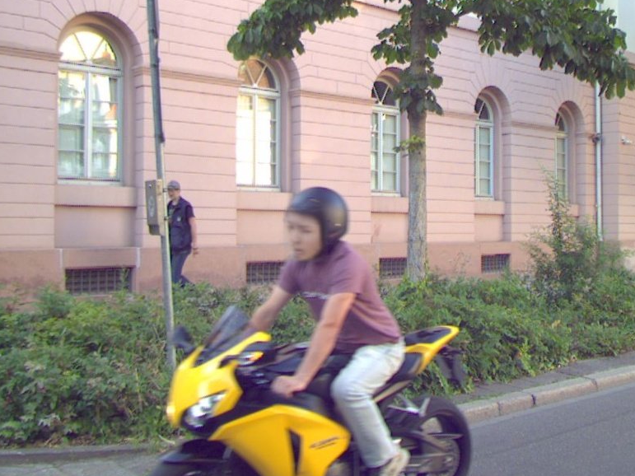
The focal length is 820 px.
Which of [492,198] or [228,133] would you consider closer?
[228,133]

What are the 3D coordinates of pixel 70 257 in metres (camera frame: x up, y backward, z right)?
(-0.26, -11.61, -3.45)

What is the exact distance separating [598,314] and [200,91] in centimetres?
682

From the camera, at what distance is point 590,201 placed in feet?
66.7

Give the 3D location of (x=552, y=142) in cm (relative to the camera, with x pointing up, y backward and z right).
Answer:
(217, -1919, 558)

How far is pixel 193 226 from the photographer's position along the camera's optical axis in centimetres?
1170

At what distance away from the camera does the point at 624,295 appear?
1180 centimetres

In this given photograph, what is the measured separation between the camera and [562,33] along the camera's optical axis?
7882 mm

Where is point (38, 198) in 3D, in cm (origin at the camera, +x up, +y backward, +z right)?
(54, -1141, -384)

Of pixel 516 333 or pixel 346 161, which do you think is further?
pixel 346 161

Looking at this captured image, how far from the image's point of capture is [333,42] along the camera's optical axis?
14.8 m

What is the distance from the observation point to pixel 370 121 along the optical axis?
1538 centimetres

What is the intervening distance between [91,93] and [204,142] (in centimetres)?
187

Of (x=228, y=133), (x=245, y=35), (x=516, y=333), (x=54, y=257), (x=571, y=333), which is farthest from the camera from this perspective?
(x=228, y=133)

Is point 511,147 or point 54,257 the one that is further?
point 511,147

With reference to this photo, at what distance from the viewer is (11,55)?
1112 cm

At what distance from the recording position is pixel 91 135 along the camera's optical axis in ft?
40.4

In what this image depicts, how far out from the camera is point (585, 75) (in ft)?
28.7

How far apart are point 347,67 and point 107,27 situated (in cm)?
458

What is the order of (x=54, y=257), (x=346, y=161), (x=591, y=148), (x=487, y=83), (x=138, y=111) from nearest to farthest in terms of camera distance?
(x=54, y=257) < (x=138, y=111) < (x=346, y=161) < (x=487, y=83) < (x=591, y=148)

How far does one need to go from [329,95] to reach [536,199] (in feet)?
21.5

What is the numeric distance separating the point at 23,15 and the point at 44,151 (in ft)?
5.90

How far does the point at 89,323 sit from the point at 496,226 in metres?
13.0
